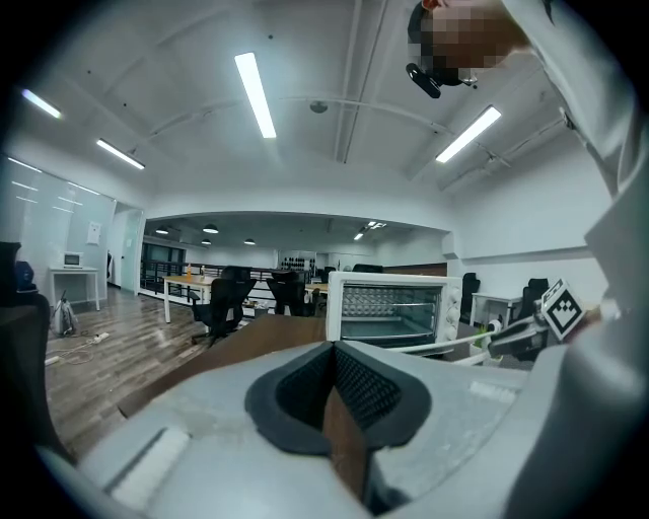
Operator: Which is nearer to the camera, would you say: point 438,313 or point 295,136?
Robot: point 438,313
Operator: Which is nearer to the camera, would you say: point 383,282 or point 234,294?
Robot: point 383,282
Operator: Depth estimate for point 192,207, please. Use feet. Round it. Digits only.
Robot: 7
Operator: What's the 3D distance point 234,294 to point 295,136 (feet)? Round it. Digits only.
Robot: 8
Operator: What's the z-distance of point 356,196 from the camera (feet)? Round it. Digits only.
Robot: 8
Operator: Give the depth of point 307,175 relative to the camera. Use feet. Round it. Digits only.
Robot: 8
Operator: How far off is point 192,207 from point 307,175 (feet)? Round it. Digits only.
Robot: 7
